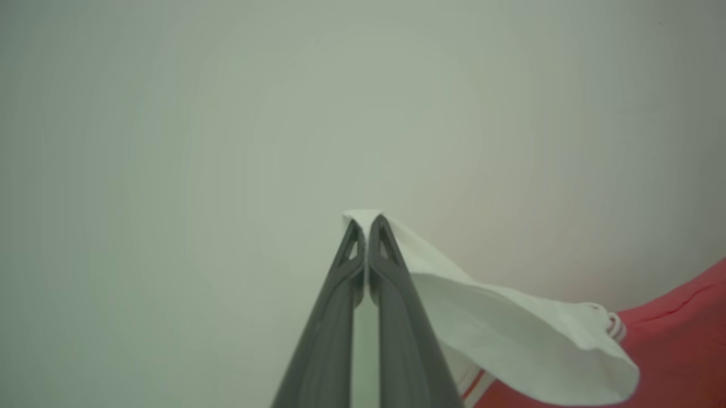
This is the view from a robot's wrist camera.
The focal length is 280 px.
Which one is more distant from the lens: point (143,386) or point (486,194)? point (486,194)
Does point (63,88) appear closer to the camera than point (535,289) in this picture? Yes
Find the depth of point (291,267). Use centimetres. 26.3
